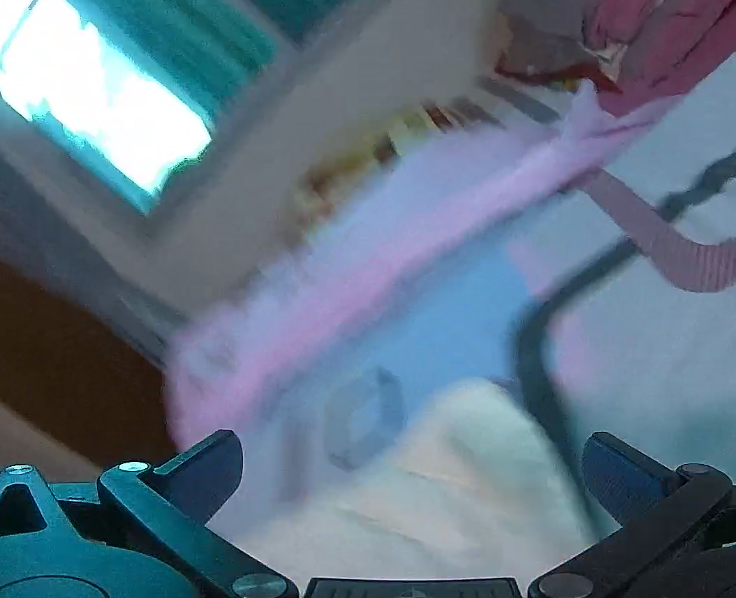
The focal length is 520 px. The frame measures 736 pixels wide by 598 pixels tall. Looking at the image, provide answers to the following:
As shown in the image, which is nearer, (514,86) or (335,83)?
(514,86)

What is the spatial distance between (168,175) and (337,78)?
66.1 cm

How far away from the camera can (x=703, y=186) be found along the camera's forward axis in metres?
0.26

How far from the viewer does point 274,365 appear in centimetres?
60.8

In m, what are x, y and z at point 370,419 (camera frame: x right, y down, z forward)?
(0.001, 0.089, 0.383)

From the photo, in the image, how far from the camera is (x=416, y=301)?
45.1 centimetres

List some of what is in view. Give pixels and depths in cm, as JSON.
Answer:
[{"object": "cream cloth", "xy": [449, 478], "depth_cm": 29.0}, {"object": "pink garment", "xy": [386, 255], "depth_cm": 56.6}]

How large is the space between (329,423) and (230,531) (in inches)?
5.88

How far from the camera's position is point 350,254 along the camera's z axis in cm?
63.2

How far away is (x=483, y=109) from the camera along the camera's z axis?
1325 mm

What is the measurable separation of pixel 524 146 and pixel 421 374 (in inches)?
13.52

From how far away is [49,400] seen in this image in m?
2.05

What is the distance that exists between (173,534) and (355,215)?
0.65m

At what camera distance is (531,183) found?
484 millimetres

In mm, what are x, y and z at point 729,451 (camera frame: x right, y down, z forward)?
(151, 64, 175)

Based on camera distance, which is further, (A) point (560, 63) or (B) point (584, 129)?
(A) point (560, 63)

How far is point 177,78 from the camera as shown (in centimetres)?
156.0

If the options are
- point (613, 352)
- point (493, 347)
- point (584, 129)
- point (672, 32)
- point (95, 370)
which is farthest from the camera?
point (95, 370)
